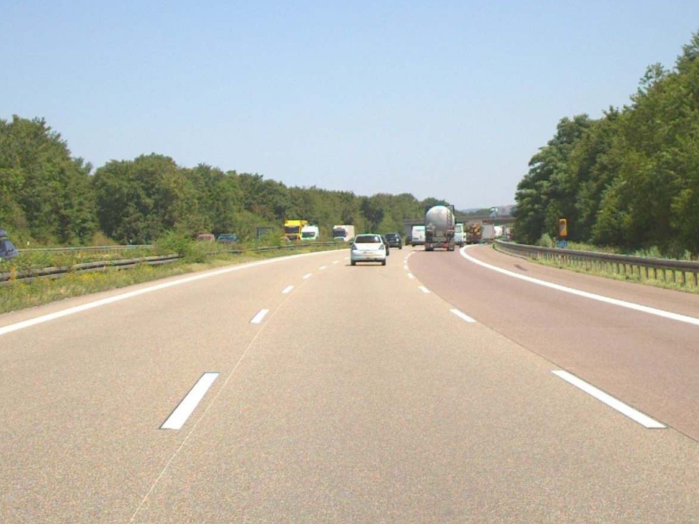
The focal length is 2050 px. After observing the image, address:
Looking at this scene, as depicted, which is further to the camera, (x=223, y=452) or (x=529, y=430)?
(x=529, y=430)

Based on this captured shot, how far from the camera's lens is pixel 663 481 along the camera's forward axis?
41.9ft

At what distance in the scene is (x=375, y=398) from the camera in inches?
757

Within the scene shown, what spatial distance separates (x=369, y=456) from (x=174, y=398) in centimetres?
529

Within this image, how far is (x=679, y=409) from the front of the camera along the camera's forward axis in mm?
18013

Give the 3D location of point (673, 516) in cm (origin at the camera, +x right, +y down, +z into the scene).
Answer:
(176, 138, 1115)

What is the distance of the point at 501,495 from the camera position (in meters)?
12.2

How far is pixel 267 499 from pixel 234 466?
5.71 ft

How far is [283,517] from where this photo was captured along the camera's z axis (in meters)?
11.0

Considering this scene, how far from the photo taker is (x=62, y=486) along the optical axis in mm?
12464

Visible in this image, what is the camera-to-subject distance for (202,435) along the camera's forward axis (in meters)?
15.6

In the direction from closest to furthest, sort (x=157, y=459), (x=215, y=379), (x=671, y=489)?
(x=671, y=489) → (x=157, y=459) → (x=215, y=379)

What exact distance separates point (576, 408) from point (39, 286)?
31832mm

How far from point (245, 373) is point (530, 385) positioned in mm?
3526

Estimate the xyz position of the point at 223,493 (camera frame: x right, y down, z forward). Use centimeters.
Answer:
(-75, 136, 1214)

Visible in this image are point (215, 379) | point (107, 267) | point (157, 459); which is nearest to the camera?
point (157, 459)

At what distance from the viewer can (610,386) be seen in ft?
67.6

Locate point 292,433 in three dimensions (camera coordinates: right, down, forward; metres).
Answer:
(-0.44, 1.32, 15.82)

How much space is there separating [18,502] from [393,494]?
219 cm

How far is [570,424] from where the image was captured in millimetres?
16524

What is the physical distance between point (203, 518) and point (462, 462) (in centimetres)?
328

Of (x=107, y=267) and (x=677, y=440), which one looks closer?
(x=677, y=440)
